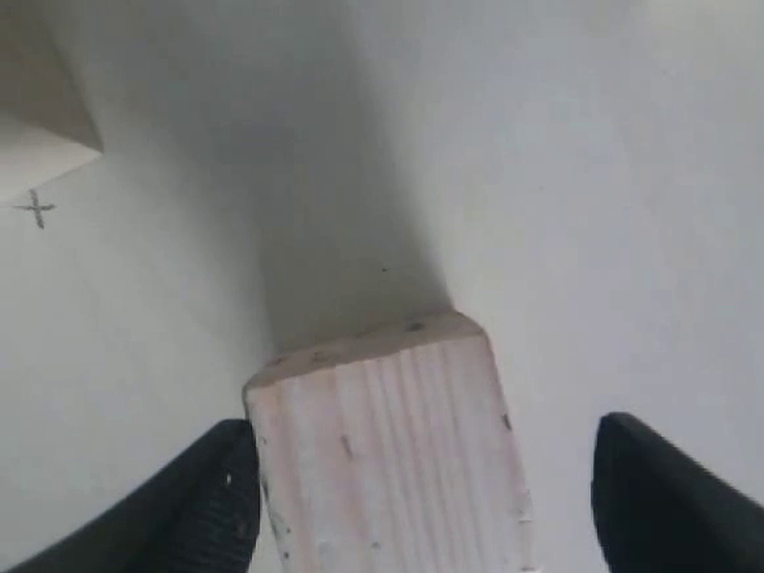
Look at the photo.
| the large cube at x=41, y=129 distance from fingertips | 10.2cm |
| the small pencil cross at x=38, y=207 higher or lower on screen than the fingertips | higher |
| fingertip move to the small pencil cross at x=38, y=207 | left 9.6cm, up 3.5cm and forward 6.0cm |
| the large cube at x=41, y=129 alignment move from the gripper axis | left 7.7cm and up 5.7cm |
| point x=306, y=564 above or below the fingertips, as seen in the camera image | below |
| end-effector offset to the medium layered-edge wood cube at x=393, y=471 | left 0.6cm, down 0.2cm and forward 0.1cm |
